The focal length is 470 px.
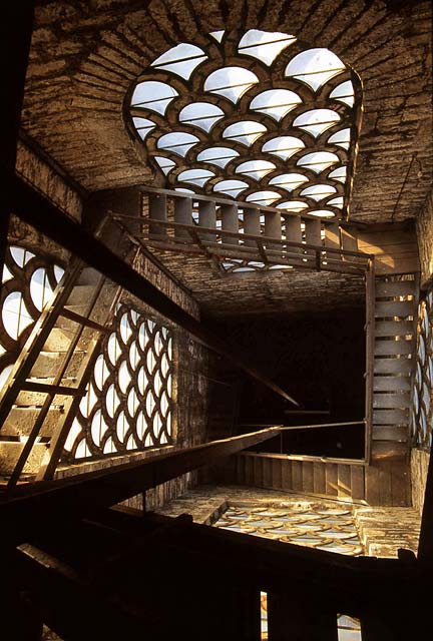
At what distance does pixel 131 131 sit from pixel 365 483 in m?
6.50

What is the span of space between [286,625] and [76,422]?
458 centimetres

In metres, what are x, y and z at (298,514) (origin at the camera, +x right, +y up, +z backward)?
(1.25, -2.97, -7.19)

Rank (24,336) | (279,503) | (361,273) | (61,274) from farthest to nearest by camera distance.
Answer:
(279,503)
(361,273)
(61,274)
(24,336)

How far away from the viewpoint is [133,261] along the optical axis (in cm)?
636

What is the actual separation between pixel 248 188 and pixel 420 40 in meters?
4.55

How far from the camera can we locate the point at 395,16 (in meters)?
2.18

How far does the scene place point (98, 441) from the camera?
230 inches

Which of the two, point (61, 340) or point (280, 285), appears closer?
point (61, 340)

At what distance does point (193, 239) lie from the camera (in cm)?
558

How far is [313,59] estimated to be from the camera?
3.47m

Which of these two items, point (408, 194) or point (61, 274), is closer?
point (408, 194)

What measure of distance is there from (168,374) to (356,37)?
658cm

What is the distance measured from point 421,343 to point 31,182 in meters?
5.02

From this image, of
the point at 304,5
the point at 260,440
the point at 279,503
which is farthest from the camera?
the point at 279,503

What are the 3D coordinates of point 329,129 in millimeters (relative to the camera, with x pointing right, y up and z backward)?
(1038, 1757, -4324)

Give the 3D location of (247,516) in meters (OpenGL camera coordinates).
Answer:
(0.45, -2.89, -6.94)

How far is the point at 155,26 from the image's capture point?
2707mm

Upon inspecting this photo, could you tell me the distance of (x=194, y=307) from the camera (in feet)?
31.7

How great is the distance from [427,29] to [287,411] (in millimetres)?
10430

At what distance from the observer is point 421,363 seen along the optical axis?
20.3 feet

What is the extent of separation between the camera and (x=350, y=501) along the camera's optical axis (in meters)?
7.92

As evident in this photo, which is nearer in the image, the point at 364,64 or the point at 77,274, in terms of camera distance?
the point at 364,64
